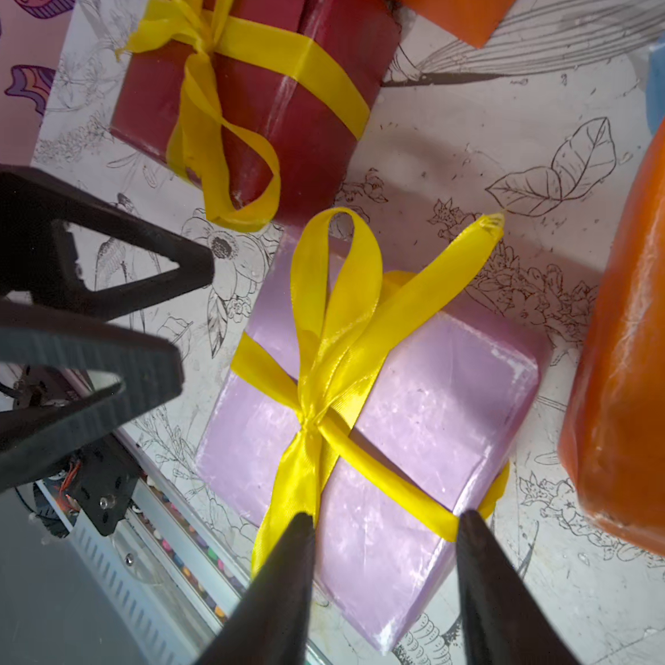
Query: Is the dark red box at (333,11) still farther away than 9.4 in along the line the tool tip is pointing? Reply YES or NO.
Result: NO
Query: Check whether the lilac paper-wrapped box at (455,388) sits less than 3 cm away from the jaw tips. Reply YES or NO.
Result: NO
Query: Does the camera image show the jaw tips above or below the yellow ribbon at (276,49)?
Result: below
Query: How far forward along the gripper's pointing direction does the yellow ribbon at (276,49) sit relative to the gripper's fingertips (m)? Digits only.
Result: 0.170
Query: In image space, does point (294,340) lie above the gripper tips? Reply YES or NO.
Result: YES
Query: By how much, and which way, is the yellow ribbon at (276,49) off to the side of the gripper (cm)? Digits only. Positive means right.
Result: -5.7
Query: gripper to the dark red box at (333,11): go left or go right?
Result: left
